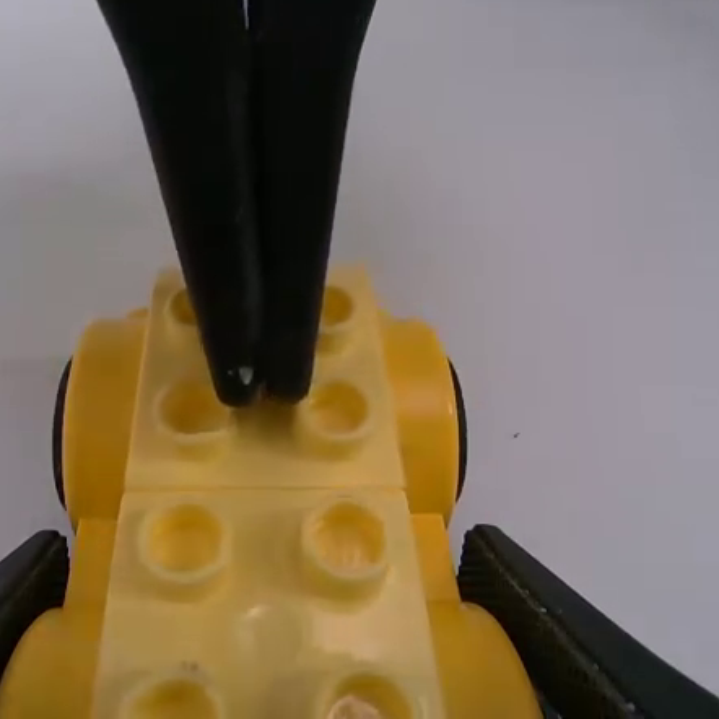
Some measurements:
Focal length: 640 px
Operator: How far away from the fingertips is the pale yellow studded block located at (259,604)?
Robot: 0.036 m
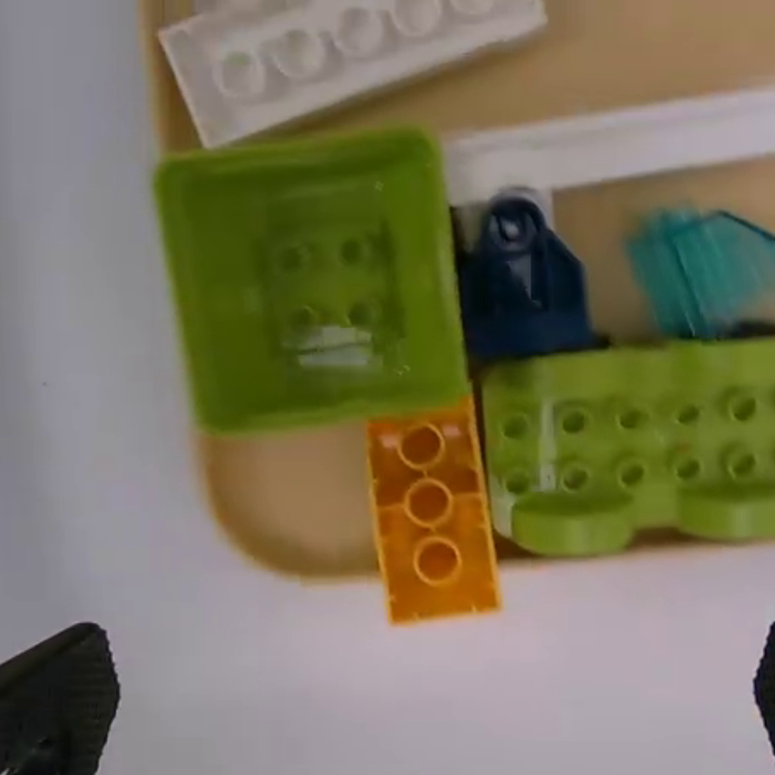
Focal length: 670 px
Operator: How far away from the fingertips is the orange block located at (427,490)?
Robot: 0.089 m
